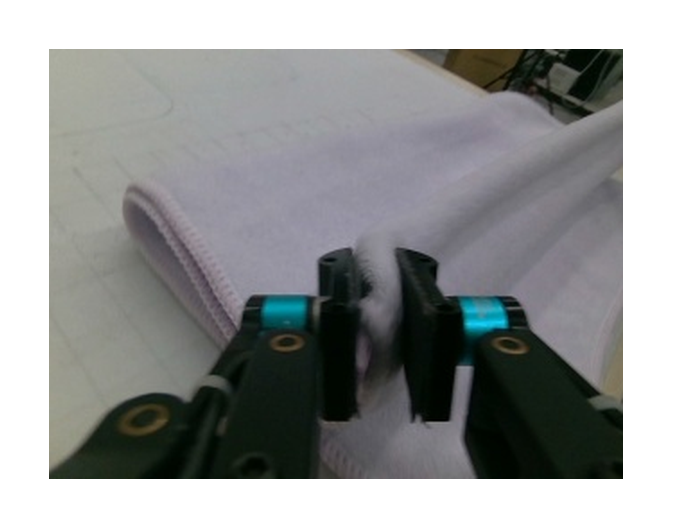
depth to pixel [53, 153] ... 19 centimeters
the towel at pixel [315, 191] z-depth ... 20 centimeters
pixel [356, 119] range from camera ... 31 centimeters
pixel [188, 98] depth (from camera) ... 27 centimeters
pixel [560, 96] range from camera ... 285 centimeters
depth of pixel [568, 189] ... 24 centimeters
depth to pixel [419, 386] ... 8 centimeters
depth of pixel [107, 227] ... 17 centimeters
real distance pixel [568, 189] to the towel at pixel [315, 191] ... 16 centimeters
